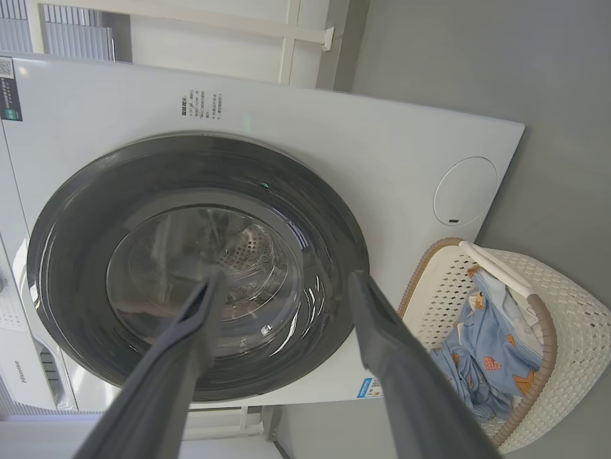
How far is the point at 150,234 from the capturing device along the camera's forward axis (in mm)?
410

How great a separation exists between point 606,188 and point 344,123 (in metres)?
0.299

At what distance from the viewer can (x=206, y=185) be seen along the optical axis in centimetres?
34.2

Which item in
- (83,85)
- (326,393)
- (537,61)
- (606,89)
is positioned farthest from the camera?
(326,393)

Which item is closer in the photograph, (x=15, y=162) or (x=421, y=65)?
(x=15, y=162)

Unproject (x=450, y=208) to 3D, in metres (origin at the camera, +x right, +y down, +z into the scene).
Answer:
(0.208, -0.029, 0.472)

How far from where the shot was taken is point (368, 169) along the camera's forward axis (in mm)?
414

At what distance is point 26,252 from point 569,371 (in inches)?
24.41

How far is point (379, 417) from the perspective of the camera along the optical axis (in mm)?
788

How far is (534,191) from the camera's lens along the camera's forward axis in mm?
448

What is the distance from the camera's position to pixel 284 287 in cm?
50.3

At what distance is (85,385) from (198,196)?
0.410 m

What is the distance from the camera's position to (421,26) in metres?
0.710

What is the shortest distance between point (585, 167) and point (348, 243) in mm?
290

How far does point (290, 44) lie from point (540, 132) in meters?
0.813

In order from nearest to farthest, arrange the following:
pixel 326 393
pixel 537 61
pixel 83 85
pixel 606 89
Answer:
pixel 83 85, pixel 606 89, pixel 537 61, pixel 326 393

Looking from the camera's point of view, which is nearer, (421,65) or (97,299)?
(97,299)

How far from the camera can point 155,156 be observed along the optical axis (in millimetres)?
302

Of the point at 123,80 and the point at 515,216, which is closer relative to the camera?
the point at 123,80

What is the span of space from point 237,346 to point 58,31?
3.566 feet

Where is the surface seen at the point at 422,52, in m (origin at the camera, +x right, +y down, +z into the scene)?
(0.256, -0.386, 0.703)

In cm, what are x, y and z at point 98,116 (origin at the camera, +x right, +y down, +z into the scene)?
(-22.3, -12.2, 31.7)

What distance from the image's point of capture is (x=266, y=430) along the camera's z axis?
5.360 ft
